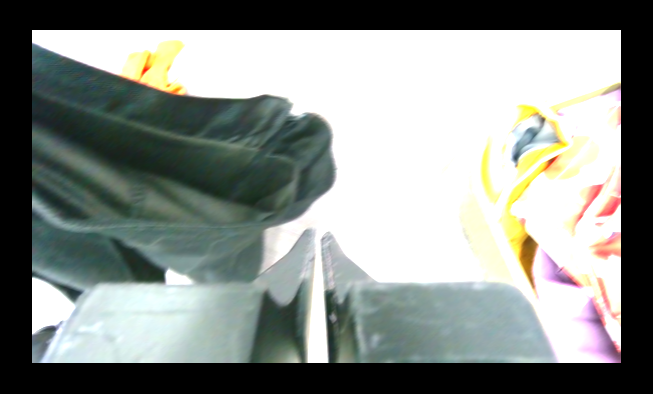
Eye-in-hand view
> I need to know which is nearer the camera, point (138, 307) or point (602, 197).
Point (138, 307).
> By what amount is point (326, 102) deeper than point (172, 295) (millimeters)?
524 millimeters.
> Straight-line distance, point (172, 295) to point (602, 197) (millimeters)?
335 millimeters.
